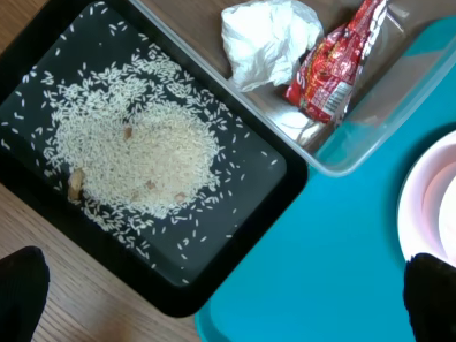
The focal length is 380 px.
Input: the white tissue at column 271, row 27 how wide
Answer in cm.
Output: To fit around the white tissue at column 271, row 27, the fingers should spread 8.5 cm.
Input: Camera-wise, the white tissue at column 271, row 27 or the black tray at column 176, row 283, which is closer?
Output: Out of the white tissue at column 271, row 27 and the black tray at column 176, row 283, closest to the camera is the white tissue.
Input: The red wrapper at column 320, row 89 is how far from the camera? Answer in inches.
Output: The camera sees the red wrapper at column 320, row 89 at a depth of 12.9 in.
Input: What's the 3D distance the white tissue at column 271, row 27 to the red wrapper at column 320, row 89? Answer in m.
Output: The estimated distance from the red wrapper at column 320, row 89 to the white tissue at column 271, row 27 is 0.069 m.
